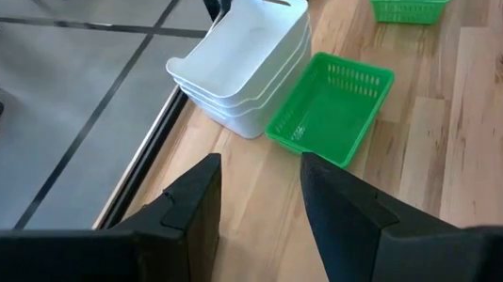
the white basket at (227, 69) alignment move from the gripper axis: left by 2.6cm / down by 3.8cm
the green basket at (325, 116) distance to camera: 45.8cm
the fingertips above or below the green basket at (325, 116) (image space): below
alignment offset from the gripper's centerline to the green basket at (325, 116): right by 12.1cm / down by 10.2cm
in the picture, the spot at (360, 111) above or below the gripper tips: above
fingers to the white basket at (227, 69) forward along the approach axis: 36.9cm
